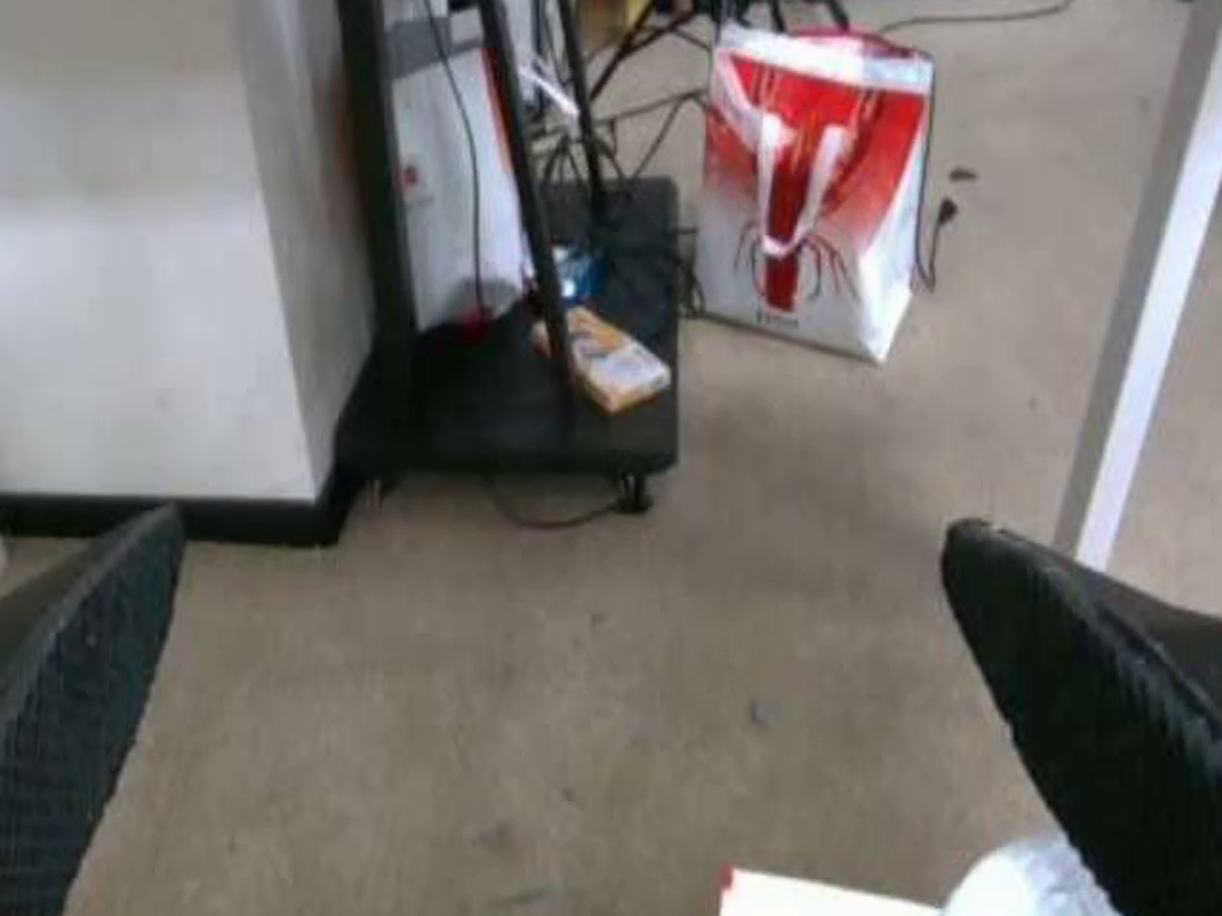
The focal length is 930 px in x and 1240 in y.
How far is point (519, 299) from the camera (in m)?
1.19
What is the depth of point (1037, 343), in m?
1.26
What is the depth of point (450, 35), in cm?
108.6
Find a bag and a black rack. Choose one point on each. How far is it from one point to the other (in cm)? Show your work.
Bag: at (817, 115), depth ≈ 116.6 cm
Black rack: at (448, 396), depth ≈ 114.5 cm
Offset in the image plane ≈ 54.1 cm
Depth offset = 116.6 - 114.5 = 2.1 cm
Distance = sqrt(offset in the image plane^2 + depth offset^2) = sqrt(54.1^2 + 2.1^2) = 54.1 cm
